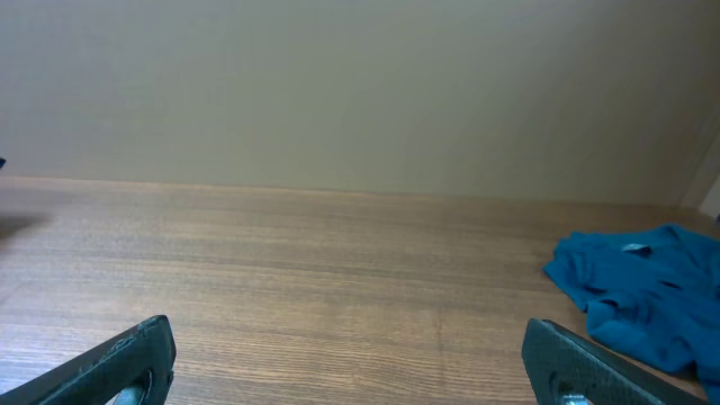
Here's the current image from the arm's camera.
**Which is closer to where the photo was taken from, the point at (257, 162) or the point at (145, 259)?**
point at (145, 259)

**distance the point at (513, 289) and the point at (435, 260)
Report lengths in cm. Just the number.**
9.2

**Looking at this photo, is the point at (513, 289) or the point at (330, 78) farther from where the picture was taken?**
point at (330, 78)

